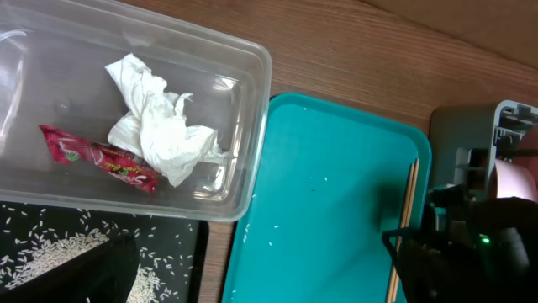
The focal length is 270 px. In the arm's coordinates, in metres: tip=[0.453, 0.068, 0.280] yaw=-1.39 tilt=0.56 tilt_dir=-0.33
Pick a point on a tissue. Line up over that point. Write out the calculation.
Tissue: pixel (150, 131)
Where the gripper would land: (207, 182)
Offset right in the image ≈ -0.066 m
Offset up in the image ≈ 0.061 m
Image right, in the arm's axes = (cos(yaw), sin(yaw)) = (cos(-1.39), sin(-1.39)) = (0.180, -0.984)
Image up, in the arm's axes = (-sin(yaw), cos(yaw)) = (0.984, 0.180)
Move = offset right · image right + offset up · image up = -0.066 · (0.180, -0.984) + 0.061 · (0.984, 0.180) = (0.048, 0.076) m
New position = tip + move = (0.453, 0.068) + (0.048, 0.076) = (0.501, 0.144) m
Distance to move = √(0.048² + 0.076²) = 0.090 m
Lined up before the move (within 0.02 m)? 0.090 ≥ 0.02, so no
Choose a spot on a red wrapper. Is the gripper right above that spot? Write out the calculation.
Red wrapper: pixel (70, 148)
Where the gripper would land: (207, 182)
Offset right in the image ≈ -0.152 m
Offset up in the image ≈ 0.041 m
Image right, in the arm's axes = (cos(yaw), sin(yaw)) = (cos(-1.39), sin(-1.39)) = (0.180, -0.984)
Image up, in the arm's axes = (-sin(yaw), cos(yaw)) = (0.984, 0.180)
Move = offset right · image right + offset up · image up = -0.152 · (0.180, -0.984) + 0.041 · (0.984, 0.180) = (0.013, 0.157) m
New position = tip + move = (0.453, 0.068) + (0.013, 0.157) = (0.466, 0.225) m
Distance to move = √(0.013² + 0.157²) = 0.158 m
Lined up (within 0.02 m)? 0.158 ≥ 0.02, so no
